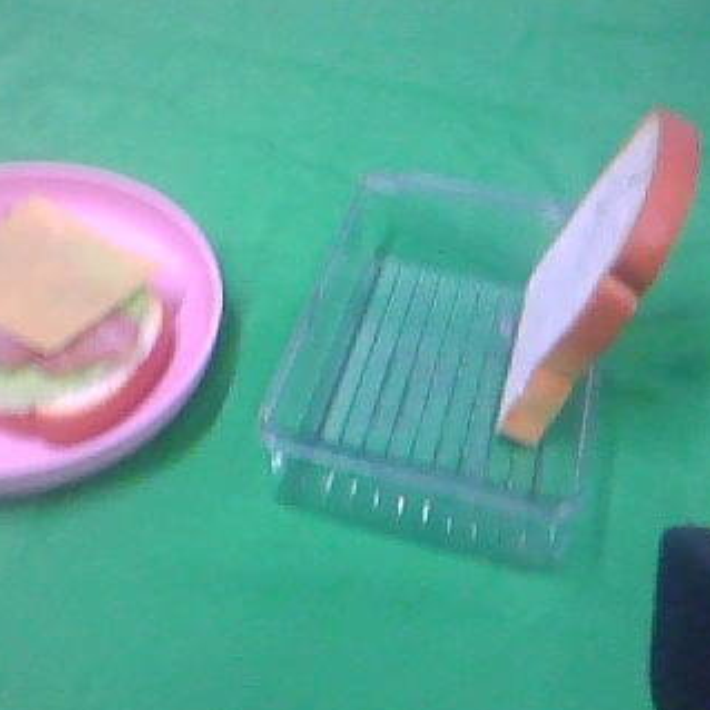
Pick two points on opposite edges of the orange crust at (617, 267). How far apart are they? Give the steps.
Real span ≈ 15.3 cm
Endpoints: (533, 445), (687, 123)
Span in pixels = √((687 - 533)² + (445 - 123)²) = 357 px
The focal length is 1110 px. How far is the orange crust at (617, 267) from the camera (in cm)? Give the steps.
Depth = focal length × real span / span in pixels = 1110 × 15.3 / 357 = 47.6 cm
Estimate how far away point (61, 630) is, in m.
0.44
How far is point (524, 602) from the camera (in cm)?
44.9
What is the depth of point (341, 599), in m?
0.45
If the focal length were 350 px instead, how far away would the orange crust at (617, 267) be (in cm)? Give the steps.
Depth = focal length × real span / span in pixels = 350 × 15.3 / 357 = 15.0 cm
